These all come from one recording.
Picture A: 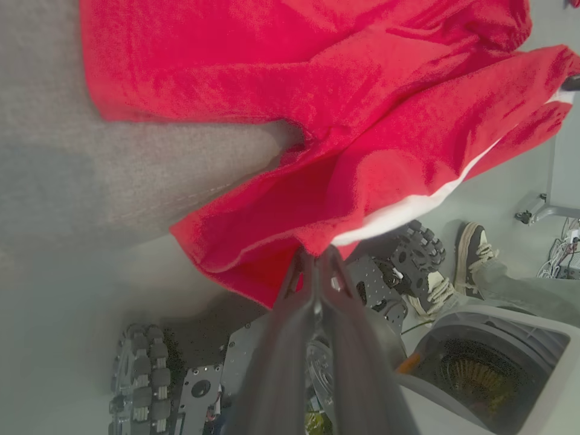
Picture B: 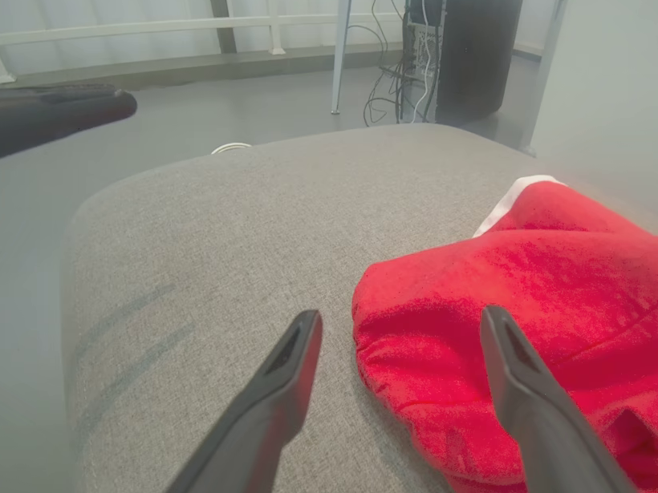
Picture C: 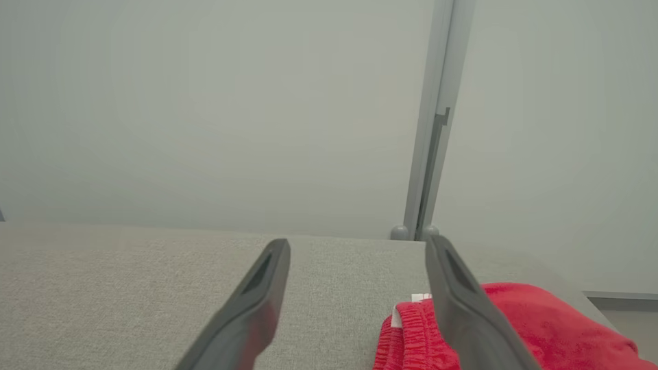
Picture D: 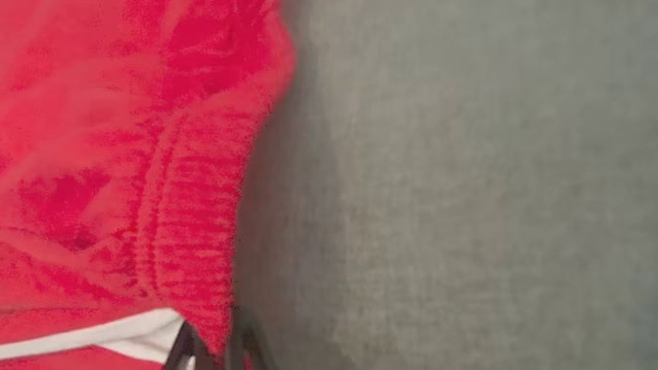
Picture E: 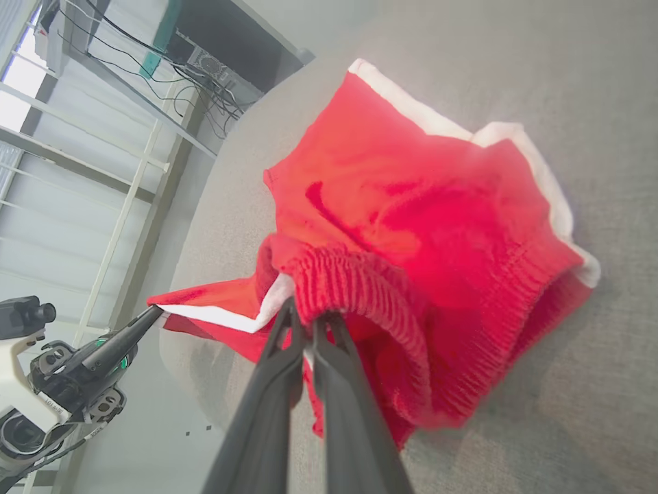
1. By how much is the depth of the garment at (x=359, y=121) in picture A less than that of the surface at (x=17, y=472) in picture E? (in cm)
9.2 cm
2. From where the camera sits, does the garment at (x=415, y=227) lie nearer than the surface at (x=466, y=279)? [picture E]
No
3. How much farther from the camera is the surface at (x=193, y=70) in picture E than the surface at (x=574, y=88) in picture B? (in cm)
52.4 cm
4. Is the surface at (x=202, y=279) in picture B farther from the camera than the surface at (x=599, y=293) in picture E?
Yes
